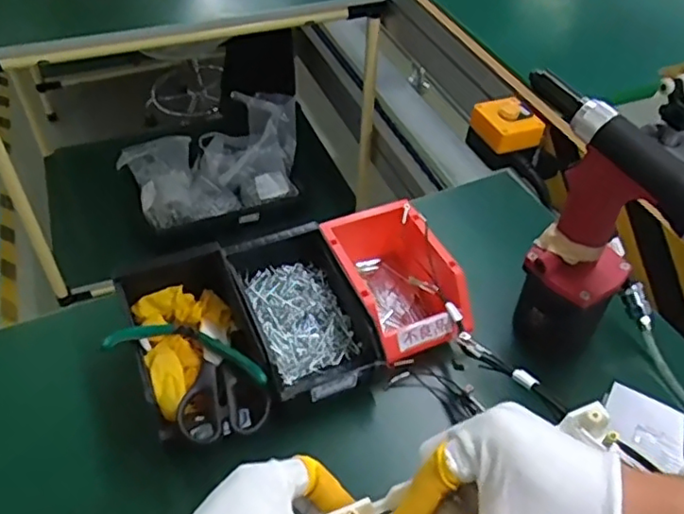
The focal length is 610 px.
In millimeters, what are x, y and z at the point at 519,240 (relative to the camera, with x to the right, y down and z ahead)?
(237, -22, 821)

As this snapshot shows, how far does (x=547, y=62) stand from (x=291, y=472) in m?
1.70

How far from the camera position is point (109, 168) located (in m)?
1.77

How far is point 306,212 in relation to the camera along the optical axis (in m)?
1.77

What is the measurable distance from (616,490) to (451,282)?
0.33 m

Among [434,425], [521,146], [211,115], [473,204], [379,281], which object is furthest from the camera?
[211,115]

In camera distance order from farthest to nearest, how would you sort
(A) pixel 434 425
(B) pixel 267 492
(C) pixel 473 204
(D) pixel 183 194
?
1. (D) pixel 183 194
2. (C) pixel 473 204
3. (A) pixel 434 425
4. (B) pixel 267 492

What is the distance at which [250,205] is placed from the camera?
170.5 centimetres

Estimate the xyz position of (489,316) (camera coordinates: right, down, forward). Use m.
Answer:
(0.204, 0.082, 0.848)

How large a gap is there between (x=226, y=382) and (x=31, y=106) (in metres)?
2.31

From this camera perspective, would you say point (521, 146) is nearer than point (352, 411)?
No

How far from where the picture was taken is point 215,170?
1661 mm

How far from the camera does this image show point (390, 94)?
2324 mm

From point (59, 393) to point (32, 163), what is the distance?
7.217ft

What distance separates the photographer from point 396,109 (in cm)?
235.4

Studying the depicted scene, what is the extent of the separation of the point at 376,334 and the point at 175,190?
47.49 inches

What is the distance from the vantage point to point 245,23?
1.46m

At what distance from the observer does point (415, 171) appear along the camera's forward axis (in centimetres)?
148.1

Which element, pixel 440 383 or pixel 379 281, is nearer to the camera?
pixel 440 383

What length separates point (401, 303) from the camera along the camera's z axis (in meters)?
0.67

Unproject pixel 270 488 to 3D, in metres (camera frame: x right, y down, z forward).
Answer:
(-0.040, 0.128, 0.340)

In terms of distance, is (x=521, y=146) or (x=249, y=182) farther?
(x=249, y=182)

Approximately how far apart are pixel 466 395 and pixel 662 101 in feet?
2.37
